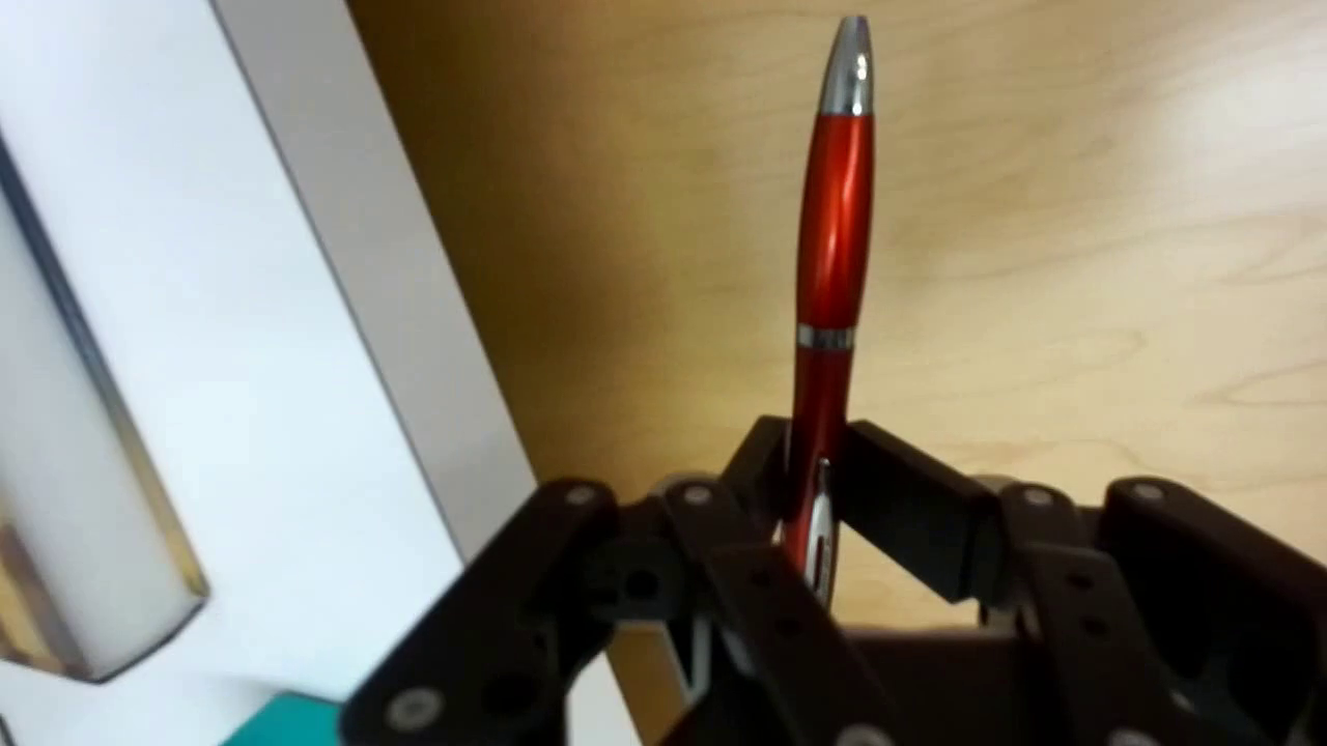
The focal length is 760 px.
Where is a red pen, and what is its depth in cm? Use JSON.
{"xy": [841, 164], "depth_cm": 13.3}
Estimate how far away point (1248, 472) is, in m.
0.26
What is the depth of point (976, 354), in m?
0.27
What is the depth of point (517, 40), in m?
0.29
